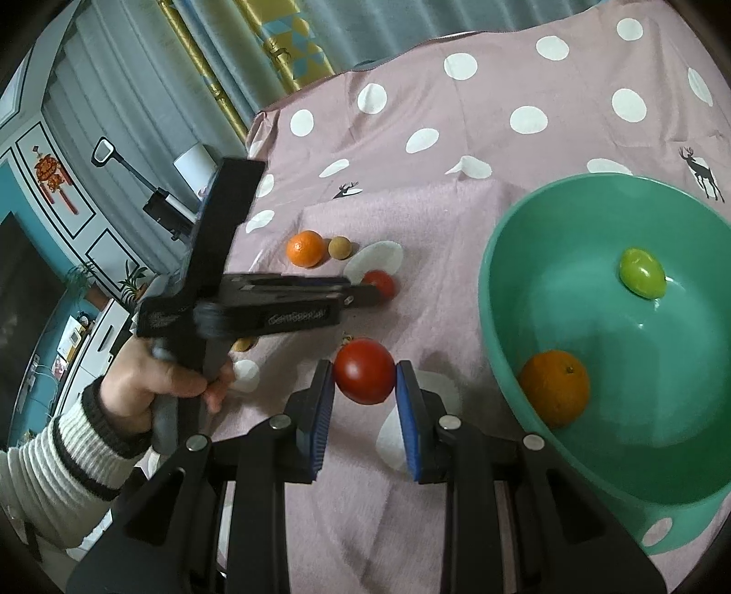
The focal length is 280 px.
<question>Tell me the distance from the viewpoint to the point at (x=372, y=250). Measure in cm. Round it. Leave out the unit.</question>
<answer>31</answer>
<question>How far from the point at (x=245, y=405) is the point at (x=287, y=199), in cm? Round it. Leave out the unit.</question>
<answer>45</answer>
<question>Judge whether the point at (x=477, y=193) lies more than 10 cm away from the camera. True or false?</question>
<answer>true</answer>
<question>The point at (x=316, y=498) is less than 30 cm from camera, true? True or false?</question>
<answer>true</answer>
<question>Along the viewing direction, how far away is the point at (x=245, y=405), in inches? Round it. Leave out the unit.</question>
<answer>8</answer>
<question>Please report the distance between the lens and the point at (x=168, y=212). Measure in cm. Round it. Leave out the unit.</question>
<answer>113</answer>
